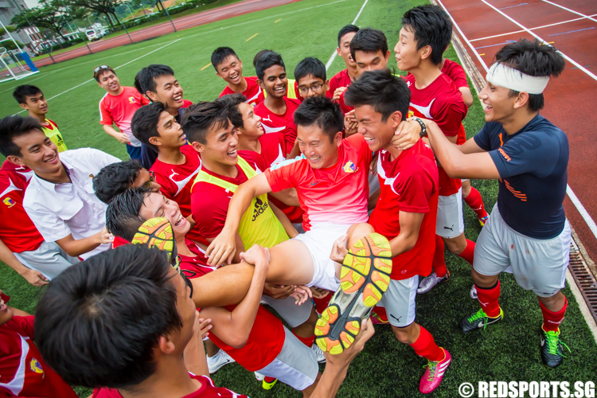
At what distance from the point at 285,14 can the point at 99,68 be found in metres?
17.8

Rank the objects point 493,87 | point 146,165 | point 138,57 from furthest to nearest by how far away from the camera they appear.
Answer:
point 138,57 > point 146,165 > point 493,87

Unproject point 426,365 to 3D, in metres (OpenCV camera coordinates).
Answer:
(1.07, 1.40, 2.64)

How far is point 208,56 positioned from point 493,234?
16.6 m

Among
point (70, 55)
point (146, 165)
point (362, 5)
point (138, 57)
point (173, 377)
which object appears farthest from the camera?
point (70, 55)

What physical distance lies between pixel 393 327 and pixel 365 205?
38.1 inches

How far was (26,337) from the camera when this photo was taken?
84.3 inches

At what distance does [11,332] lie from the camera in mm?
2014

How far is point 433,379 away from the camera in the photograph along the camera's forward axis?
248 cm

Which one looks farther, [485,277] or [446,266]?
[446,266]

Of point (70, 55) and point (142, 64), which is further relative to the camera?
point (70, 55)

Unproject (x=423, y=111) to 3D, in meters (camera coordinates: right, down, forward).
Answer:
(1.12, -0.79, 2.85)

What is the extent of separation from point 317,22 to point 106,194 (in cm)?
1615

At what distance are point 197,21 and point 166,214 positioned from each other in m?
33.5

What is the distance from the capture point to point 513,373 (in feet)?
8.09

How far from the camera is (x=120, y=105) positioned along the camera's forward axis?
5.72 m

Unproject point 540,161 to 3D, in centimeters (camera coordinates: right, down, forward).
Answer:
(142, -22, 186)

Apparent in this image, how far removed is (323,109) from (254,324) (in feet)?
5.40

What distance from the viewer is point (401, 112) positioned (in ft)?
7.16

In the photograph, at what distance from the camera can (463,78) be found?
10.4 feet

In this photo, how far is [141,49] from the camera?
2270cm

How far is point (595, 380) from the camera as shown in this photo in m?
2.29

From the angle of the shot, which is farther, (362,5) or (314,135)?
(362,5)
